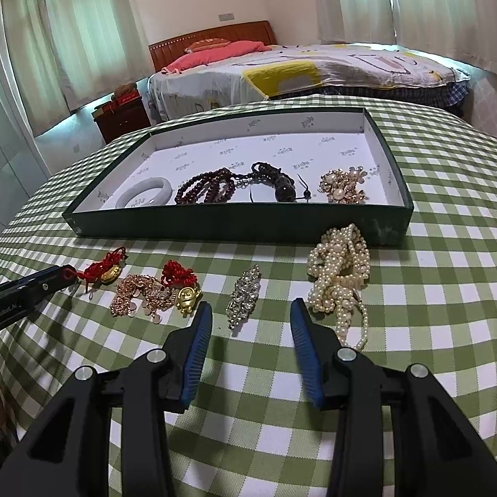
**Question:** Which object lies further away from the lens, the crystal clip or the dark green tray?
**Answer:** dark green tray

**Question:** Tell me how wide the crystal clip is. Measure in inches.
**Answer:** 0.6

